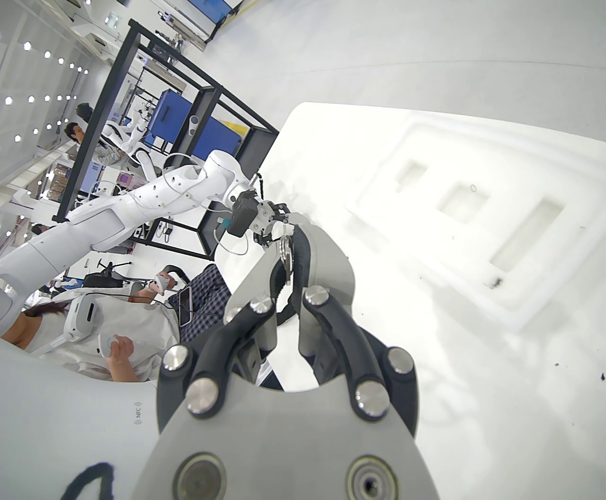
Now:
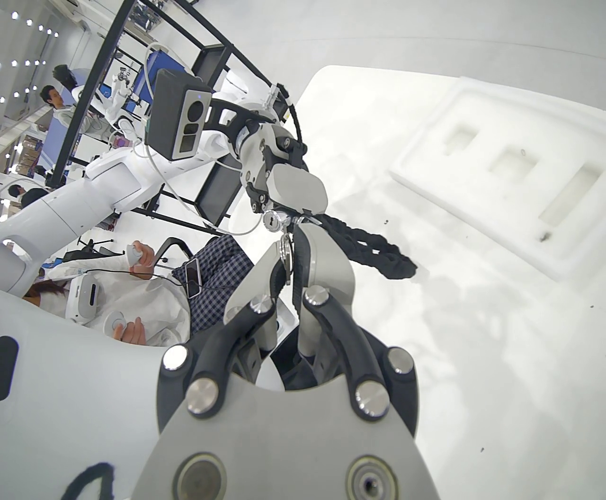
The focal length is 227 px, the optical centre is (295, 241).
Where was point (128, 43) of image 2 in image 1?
[147, 81]
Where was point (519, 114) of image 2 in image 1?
[470, 147]
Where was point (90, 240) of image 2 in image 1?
[110, 263]
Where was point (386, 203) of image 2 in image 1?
[347, 239]
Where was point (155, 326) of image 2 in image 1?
[147, 350]
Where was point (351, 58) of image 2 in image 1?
[345, 86]
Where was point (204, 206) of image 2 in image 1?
[205, 232]
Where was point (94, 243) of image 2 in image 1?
[114, 266]
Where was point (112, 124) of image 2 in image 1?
[131, 155]
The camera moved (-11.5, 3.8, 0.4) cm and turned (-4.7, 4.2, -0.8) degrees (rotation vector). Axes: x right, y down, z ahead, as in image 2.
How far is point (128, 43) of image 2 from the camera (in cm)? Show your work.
Match in image 1: (147, 81)
Lens distortion: too large to triangulate
Depth ≈ 378.2 cm
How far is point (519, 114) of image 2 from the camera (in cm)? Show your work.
Match in image 1: (470, 147)
Lens distortion: too large to triangulate
Depth ≈ 31.8 cm
